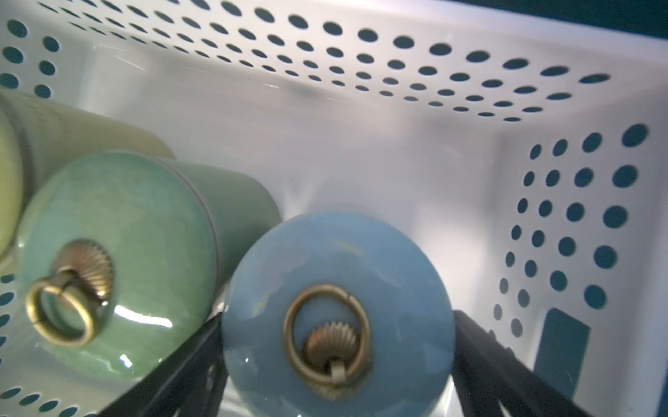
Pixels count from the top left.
shift to point the fingers at the white basket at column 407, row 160: Right 4.9 cm, up 3.9 cm
approach-axis distance from the jaw tips to the white basket: 9.3 cm
